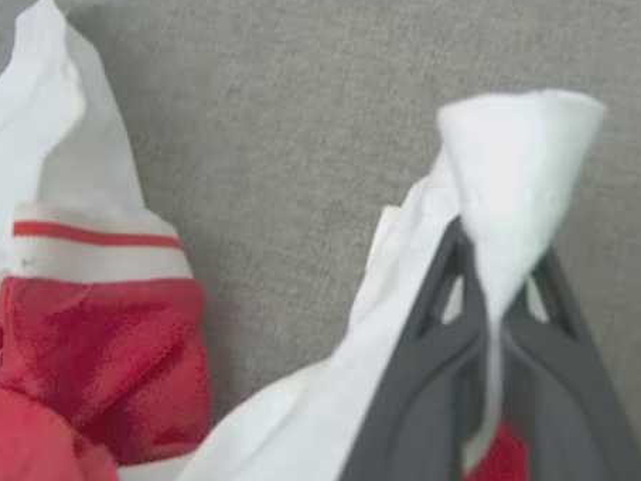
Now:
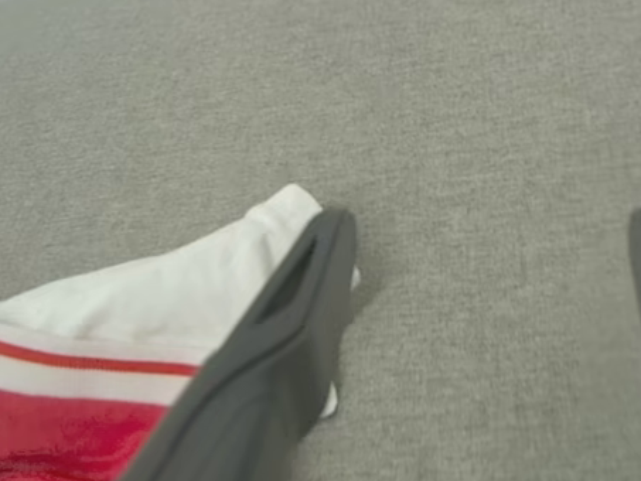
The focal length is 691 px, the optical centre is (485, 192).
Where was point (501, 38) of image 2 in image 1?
out of view
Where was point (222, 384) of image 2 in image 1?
on the gripper
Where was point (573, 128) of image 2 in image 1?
out of view
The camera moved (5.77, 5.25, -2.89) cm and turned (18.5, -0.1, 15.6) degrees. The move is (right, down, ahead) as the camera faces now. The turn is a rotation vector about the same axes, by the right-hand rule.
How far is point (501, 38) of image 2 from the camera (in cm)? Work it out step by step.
In image 1: out of view, so can't triangulate
Depth ≈ 27.5 cm
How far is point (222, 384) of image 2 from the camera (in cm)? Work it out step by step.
In image 1: it moves with the camera, so can't triangulate
Depth ≈ 7.7 cm
